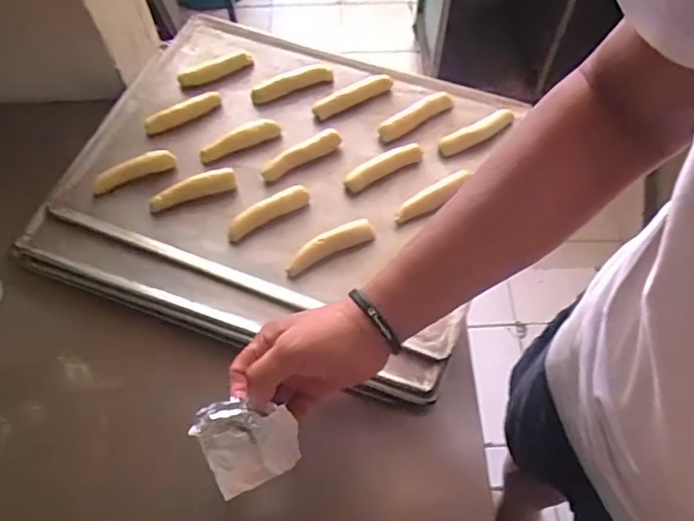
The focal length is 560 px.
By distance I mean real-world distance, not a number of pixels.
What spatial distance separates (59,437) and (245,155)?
343 millimetres

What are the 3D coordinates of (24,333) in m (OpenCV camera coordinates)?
(-0.356, 0.081, 0.606)

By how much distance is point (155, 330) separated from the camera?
571 mm

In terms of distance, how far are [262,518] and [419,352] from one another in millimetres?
229

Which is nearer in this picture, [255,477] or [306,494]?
[255,477]

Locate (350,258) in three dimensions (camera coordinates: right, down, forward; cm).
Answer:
(0.3, -0.1, 57.3)

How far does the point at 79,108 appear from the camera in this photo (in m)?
0.70

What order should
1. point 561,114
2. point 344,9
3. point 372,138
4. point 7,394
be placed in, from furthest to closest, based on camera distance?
1. point 344,9
2. point 372,138
3. point 7,394
4. point 561,114

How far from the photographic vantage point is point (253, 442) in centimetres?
42.0

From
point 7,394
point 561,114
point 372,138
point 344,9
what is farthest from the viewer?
point 344,9

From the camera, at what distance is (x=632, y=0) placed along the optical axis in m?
0.33

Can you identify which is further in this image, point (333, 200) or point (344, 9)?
point (344, 9)

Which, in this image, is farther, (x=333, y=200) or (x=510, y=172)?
(x=333, y=200)

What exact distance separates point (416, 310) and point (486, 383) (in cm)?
107.0

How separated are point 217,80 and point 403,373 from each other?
422 mm

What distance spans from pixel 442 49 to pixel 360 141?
55.56 inches

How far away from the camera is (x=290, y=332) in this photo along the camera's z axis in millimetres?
413

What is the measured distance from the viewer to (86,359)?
1.801 ft

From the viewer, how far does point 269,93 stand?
2.208ft

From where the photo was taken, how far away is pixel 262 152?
636 mm

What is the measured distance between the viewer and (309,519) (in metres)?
0.56

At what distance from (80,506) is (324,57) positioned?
1.830ft

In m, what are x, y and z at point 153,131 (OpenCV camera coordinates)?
(-0.223, -0.148, 0.645)
